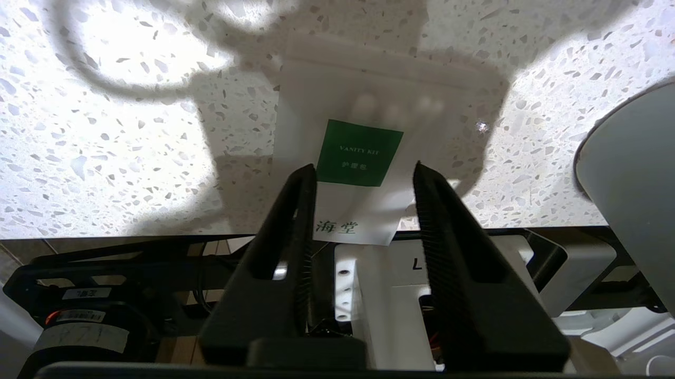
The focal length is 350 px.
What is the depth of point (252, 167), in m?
0.146
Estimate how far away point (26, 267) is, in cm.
30.8
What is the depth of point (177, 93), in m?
0.120
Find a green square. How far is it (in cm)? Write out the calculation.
Pixel: (359, 146)
Opposite edges: (321, 149), (390, 161)
Apparent span = sqrt((390 - 321)**2 + (161 - 149)**2) = 70 px
Physical span ~ 3.1 cm
Distance = focal length * physical span / apparent span = 350 * 3.1 / 70 = 15.5 cm
